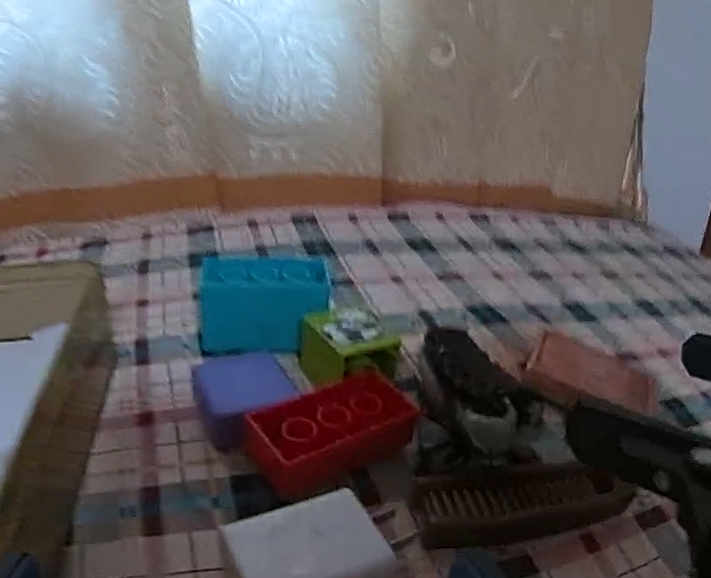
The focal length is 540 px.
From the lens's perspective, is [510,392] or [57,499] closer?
[57,499]

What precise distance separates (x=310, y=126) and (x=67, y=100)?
0.644ft

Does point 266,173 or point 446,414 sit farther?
point 266,173

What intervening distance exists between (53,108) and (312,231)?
0.23 meters

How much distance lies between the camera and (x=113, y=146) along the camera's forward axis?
38.7 cm

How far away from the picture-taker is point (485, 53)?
44.9 cm

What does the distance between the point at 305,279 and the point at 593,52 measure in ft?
1.38

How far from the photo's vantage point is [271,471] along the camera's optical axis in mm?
184

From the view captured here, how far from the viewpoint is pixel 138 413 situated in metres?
0.22

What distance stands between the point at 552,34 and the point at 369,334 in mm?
388

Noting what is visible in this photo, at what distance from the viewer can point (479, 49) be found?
44.5 centimetres

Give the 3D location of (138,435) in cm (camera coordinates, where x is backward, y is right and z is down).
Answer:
(-20.9, -9.2, 6.1)

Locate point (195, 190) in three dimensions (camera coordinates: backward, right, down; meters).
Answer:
(-0.431, -0.130, -0.085)

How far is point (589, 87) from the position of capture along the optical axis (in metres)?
0.49

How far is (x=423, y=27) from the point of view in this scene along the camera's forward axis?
0.43 m

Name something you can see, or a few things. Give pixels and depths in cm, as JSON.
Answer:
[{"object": "red brick", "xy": [334, 428], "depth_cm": 19.8}, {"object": "blue brick", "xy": [264, 305], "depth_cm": 25.8}, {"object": "purple block", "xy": [246, 393], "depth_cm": 21.4}, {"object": "white box", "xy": [308, 573], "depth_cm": 13.9}, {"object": "gold tray", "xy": [75, 371], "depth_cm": 18.7}, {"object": "green block", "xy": [347, 345], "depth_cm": 23.2}]

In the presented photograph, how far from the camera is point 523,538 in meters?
0.18

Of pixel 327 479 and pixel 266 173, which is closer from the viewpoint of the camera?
pixel 327 479
